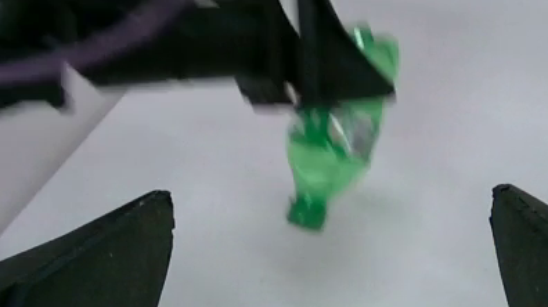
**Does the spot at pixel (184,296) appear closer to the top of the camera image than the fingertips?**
no

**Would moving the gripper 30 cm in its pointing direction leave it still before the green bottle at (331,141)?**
no

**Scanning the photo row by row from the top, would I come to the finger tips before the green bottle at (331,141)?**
no

